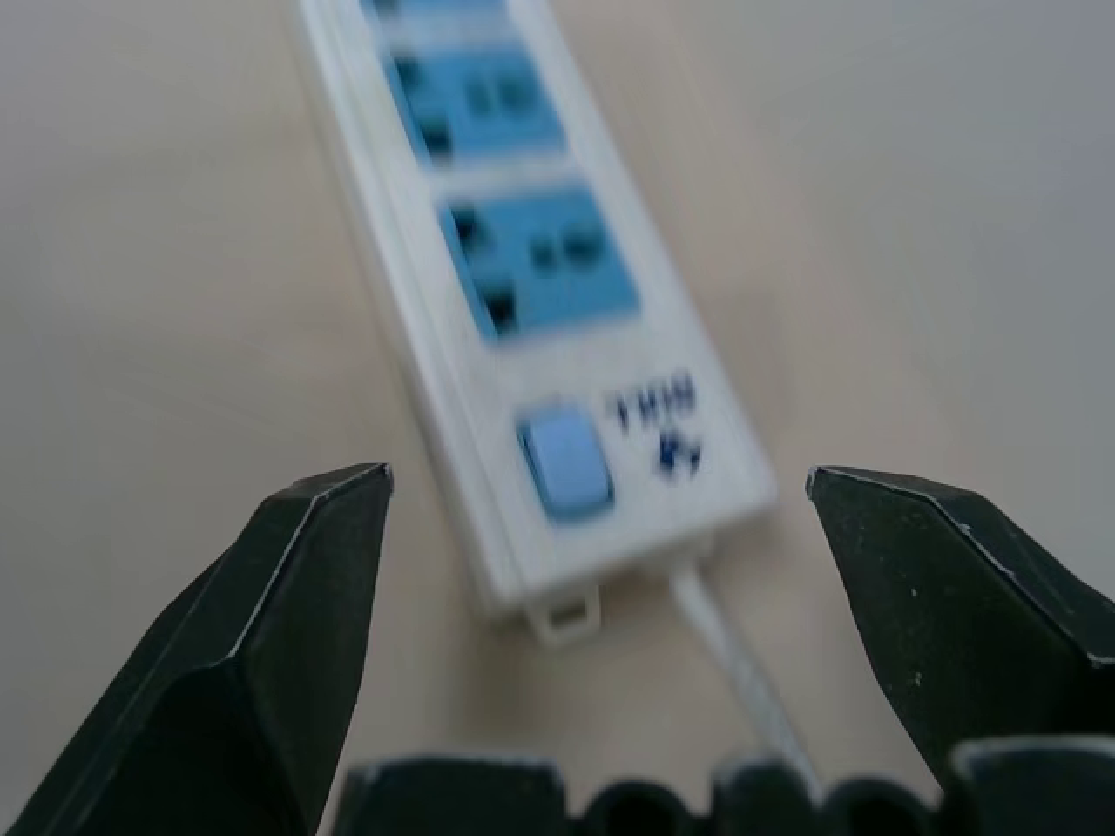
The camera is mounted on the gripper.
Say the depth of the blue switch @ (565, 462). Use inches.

5.4

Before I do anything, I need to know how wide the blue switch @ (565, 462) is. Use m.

0.015

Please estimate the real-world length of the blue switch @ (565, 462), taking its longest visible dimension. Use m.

0.025

